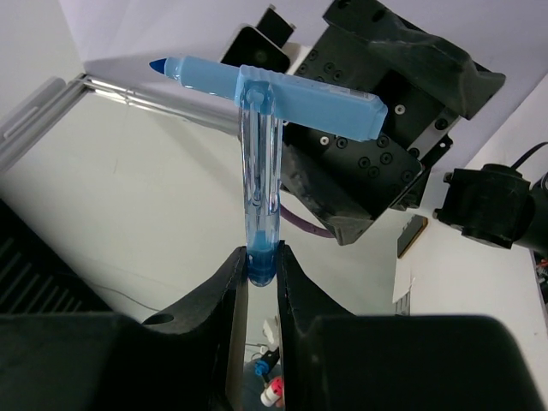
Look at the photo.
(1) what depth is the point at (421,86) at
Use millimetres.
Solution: 156 millimetres.
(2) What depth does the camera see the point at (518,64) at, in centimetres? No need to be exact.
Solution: 54 centimetres.
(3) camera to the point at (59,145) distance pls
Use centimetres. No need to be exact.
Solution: 122 centimetres.
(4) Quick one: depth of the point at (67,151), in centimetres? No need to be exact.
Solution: 124 centimetres.
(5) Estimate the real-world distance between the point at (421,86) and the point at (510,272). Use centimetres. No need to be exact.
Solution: 45 centimetres.
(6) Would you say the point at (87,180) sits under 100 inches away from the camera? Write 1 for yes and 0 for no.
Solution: 1
